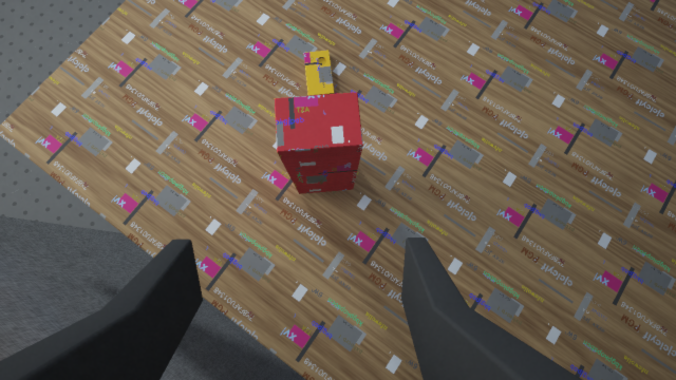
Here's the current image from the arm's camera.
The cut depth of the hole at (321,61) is 0.4 cm.
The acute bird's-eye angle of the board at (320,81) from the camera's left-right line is 83°.
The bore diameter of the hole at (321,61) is 1.5 cm.
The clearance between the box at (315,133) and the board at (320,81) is 9.6 cm.
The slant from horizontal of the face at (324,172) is 90°.
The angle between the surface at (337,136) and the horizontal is 0°.
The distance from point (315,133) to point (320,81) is 23.9 cm.
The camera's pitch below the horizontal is 78°.
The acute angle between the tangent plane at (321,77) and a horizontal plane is 0°.
